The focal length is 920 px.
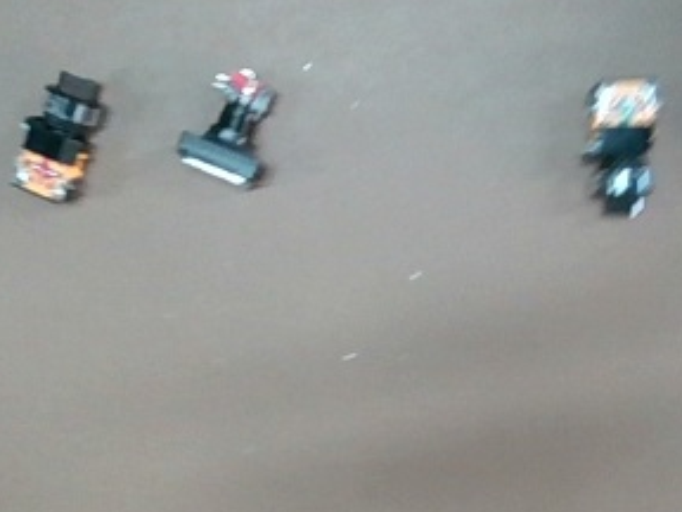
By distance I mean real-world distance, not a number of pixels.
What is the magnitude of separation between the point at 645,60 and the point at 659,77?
0.01 metres

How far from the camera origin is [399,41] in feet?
1.88

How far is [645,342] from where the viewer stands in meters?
0.58

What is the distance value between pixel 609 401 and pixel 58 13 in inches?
16.82

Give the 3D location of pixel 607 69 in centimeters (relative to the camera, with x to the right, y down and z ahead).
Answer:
(16.0, -11.1, 56.5)

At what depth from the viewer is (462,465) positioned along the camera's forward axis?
1.963ft

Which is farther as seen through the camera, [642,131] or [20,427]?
[20,427]

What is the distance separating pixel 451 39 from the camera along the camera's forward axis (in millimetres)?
570

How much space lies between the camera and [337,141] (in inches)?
22.88

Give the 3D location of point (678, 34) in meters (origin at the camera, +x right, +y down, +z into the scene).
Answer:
(0.200, -0.130, 0.560)

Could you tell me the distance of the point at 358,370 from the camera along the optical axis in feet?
1.96

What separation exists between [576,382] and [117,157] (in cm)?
32.8

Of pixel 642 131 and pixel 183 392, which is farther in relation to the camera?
pixel 183 392

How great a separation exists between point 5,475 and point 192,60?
0.31m

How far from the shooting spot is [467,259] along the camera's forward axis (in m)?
0.58

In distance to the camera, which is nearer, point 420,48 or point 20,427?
point 420,48

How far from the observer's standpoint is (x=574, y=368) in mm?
586

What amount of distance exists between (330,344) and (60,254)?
0.19 m

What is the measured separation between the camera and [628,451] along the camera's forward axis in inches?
23.20

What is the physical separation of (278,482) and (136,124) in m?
0.25

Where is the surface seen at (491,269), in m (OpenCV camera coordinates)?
(0.095, 0.009, 0.583)
